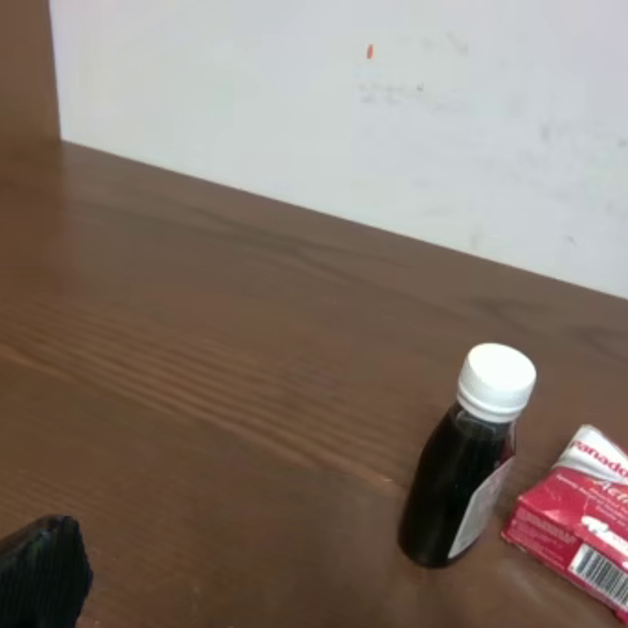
With the gripper as reference, the red box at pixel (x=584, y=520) sits to the right.
The gap between the jaw tips and the white cap is about 155 mm.
The image puts the red box at a depth of 286 mm.
